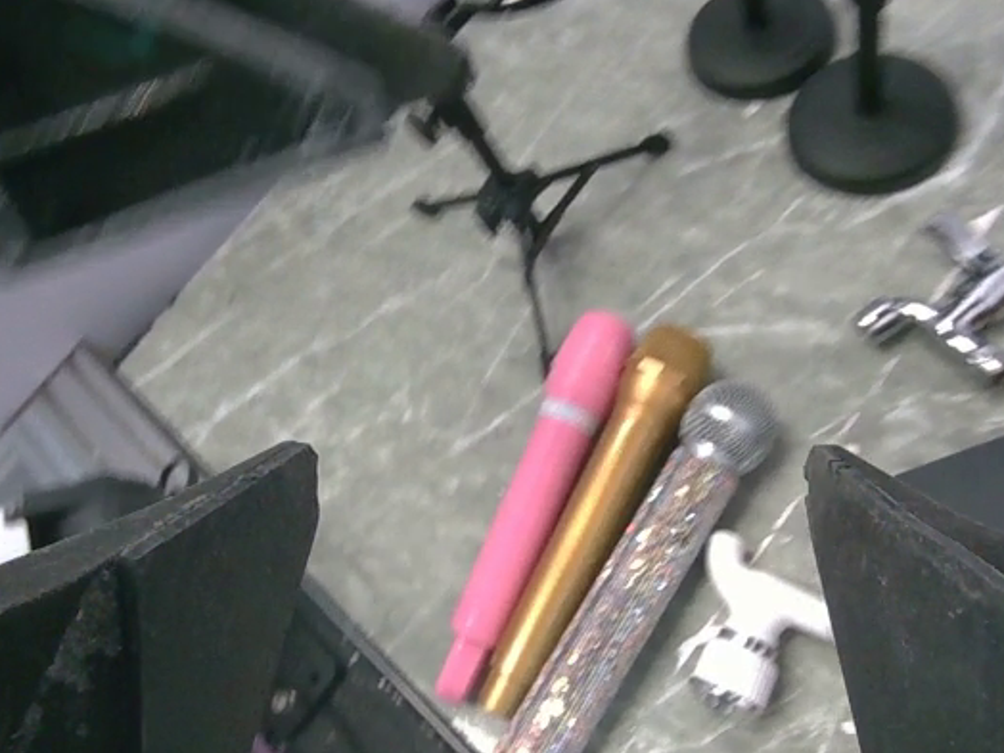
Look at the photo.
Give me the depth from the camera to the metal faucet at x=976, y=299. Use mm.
Looks like 451 mm.

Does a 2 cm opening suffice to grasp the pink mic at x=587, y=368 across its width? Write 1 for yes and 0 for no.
0

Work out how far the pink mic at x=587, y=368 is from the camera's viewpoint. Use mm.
486 mm or so.

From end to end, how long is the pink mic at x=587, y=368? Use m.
0.24 m end to end.

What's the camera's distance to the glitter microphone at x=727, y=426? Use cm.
About 44 cm.

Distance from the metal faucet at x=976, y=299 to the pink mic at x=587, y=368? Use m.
About 0.22 m, straight-line.

